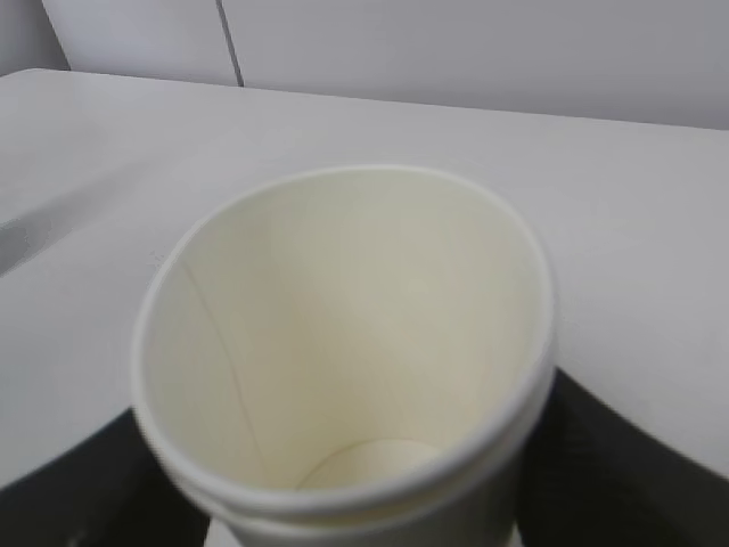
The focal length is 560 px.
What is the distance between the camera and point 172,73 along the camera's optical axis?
584mm

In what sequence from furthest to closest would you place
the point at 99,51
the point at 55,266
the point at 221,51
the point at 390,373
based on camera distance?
the point at 99,51, the point at 221,51, the point at 55,266, the point at 390,373

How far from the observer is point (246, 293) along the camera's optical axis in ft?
0.410

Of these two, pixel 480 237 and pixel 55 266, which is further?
pixel 55 266

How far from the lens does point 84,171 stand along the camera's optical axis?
40.3 cm

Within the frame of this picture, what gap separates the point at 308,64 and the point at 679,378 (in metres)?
0.373

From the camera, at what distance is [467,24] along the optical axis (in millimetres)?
360

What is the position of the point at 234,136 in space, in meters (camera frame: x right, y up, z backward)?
(-0.098, 0.085, -0.410)

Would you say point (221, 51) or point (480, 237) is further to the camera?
point (221, 51)

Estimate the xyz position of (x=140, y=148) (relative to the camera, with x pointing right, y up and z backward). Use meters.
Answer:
(-0.170, 0.078, -0.422)

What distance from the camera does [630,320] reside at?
0.646 ft

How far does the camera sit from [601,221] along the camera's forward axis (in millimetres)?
247

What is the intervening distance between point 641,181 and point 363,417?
0.185 meters

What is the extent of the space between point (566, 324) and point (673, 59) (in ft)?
0.617

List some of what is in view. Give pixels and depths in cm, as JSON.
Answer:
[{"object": "empty cup", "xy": [343, 343], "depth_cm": 14.7}]

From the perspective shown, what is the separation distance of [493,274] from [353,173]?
0.038m

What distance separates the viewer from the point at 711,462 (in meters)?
0.151

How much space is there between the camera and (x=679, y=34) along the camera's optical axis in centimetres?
29.4
